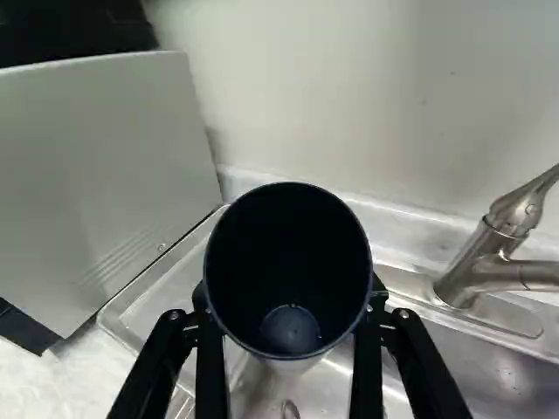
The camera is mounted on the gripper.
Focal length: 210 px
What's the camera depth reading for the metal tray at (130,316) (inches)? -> about 12.5 in
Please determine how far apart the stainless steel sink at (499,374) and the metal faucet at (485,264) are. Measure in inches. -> about 8.6 in
